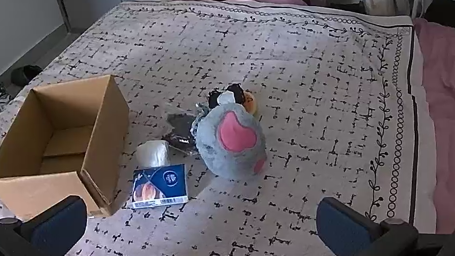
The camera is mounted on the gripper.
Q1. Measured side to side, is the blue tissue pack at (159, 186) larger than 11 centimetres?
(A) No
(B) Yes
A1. A

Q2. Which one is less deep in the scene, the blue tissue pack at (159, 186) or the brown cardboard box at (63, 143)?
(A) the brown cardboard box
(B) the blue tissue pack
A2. B

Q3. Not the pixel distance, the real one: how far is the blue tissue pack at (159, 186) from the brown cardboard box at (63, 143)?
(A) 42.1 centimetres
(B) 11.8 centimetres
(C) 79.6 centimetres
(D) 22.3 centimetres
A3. D

